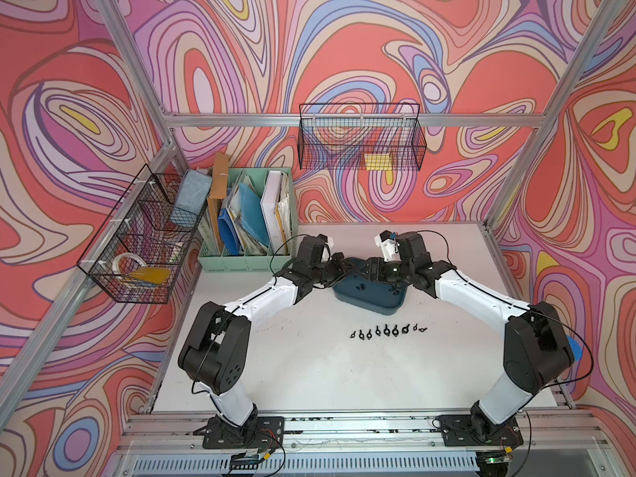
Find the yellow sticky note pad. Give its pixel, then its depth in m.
(383, 164), 0.844 m
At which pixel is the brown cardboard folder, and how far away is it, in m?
(220, 188), 0.874 m
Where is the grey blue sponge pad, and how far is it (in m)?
(194, 189), 0.824 m
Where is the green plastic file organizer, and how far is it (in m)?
(253, 230), 0.969 m
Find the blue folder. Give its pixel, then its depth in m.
(252, 217), 0.960 m
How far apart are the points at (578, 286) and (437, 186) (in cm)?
55.5
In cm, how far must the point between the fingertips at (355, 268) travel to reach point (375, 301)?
15.0
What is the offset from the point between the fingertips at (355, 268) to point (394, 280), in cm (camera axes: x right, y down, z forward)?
9.8, 2.4, -11.4
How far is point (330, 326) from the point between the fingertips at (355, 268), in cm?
21.3
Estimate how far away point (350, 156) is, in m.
1.033
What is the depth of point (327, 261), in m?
0.822
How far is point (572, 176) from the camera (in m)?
0.823
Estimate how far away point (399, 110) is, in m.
0.917
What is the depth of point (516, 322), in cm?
47.3
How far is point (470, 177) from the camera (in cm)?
110.5
